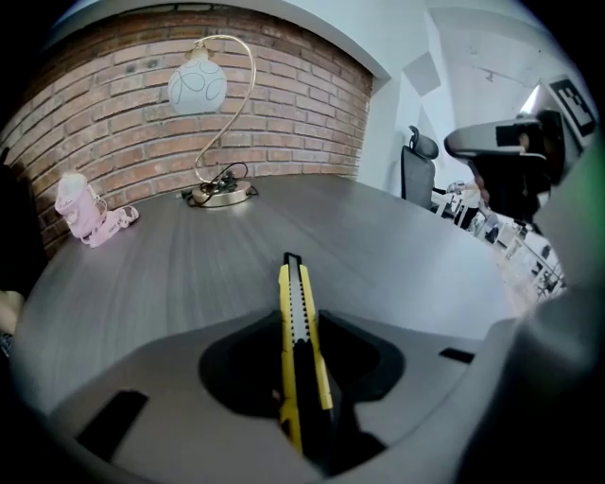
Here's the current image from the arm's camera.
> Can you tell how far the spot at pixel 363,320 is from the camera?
I'd estimate 4.5 inches.
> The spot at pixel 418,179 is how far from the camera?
That's 26.6 inches.
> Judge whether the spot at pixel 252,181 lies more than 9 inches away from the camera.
Yes.
